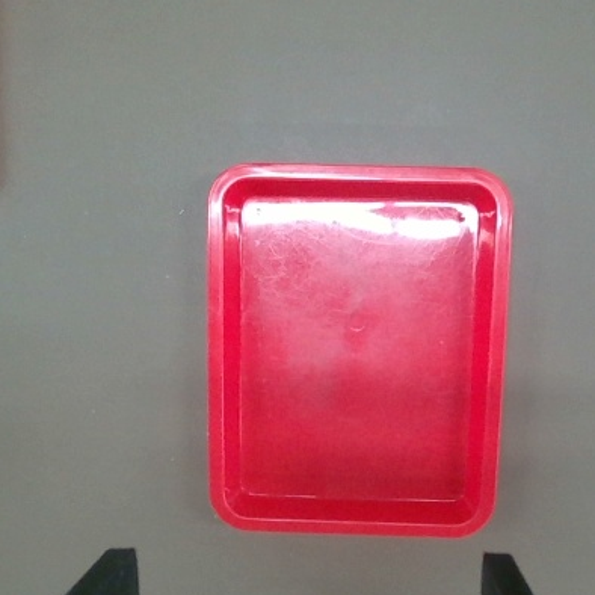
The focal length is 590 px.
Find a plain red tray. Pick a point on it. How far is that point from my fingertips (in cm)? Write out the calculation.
Where the fingertips would meet: at (315, 565), depth ≈ 16.4 cm
Plain red tray: at (360, 367), depth ≈ 54.9 cm
Forward = object depth − fingertip depth = 54.9 − 16.4 = 38.5 cm
Right of the fingertips ≈ 1.6 cm
Down from the fingertips ≈ -4.6 cm
Distance = √(forward² + right² + down²) = √(38.5² + 1.6² + (-4.6)²) = 38.8 cm
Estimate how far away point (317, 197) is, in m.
0.53
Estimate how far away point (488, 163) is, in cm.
52.4
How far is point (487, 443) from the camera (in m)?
0.53
